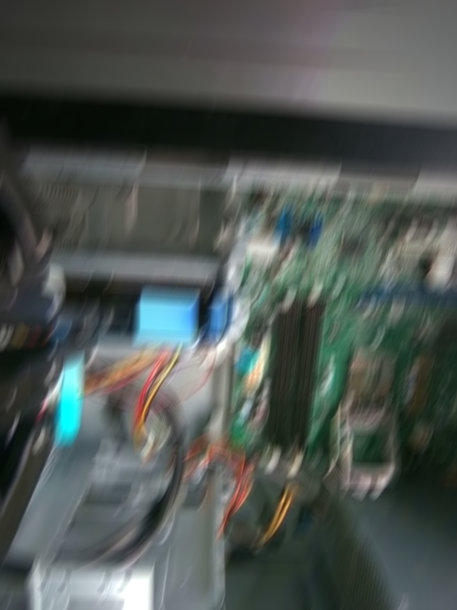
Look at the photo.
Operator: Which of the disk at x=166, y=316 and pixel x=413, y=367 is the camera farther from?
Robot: Pixel x=413, y=367
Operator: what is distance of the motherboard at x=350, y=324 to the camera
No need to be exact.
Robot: 316 millimetres
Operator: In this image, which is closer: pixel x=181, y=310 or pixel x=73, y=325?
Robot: Pixel x=73, y=325
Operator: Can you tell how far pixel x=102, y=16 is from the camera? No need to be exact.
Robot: 282 millimetres
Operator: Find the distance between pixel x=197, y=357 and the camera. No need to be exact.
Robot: 329 millimetres
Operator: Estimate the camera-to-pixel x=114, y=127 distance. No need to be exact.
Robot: 135 millimetres
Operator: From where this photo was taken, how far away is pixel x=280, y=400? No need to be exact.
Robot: 322 millimetres
